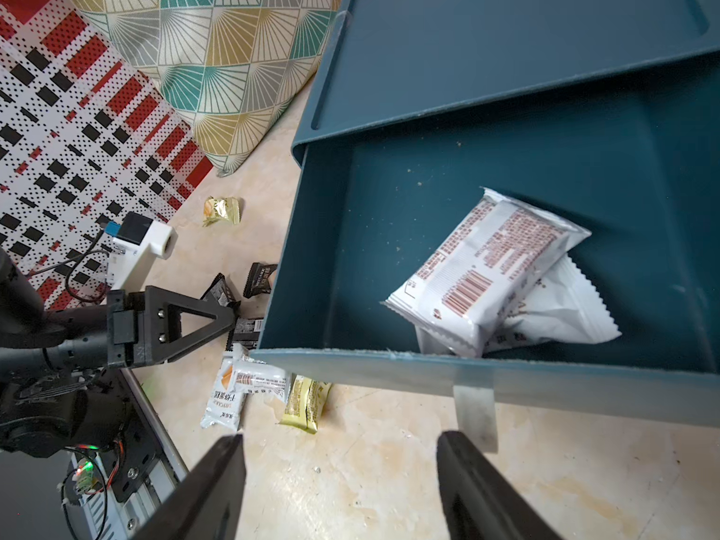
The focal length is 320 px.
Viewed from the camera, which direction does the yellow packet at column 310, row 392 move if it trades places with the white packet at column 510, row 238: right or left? Right.
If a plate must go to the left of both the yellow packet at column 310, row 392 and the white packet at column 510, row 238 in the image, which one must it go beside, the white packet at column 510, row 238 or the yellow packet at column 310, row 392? The yellow packet.
